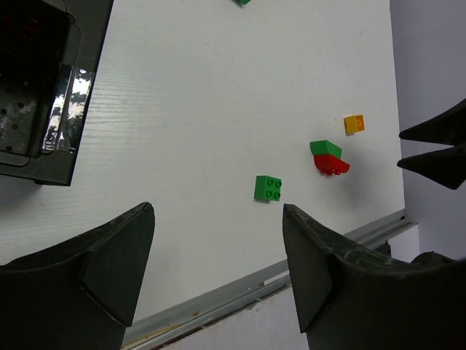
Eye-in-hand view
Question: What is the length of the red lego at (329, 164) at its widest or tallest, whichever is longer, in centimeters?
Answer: ~5.9 centimeters

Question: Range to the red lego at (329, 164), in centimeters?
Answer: ~47.3 centimeters

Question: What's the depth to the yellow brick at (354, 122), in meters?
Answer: ~0.541 meters

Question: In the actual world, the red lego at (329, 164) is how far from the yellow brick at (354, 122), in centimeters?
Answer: ~13.1 centimeters

